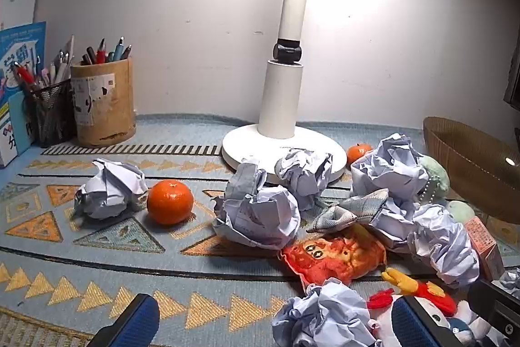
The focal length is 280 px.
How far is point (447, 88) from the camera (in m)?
0.39
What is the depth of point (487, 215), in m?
0.31
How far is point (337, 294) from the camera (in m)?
0.13
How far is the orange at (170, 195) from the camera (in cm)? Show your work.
Real size ≈ 3.9 cm
Opposite edges: (170, 179), (170, 226)
Apparent size = 226 - 179 = 47 px
Distance = focal length × real size / apparent size = 280 × 3.9 / 47 = 23.2 cm
